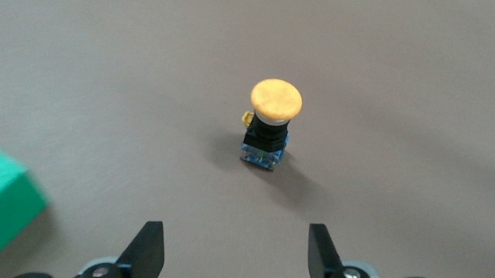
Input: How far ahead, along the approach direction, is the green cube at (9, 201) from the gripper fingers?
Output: approx. 48 millimetres
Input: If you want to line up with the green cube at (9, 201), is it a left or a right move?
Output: left
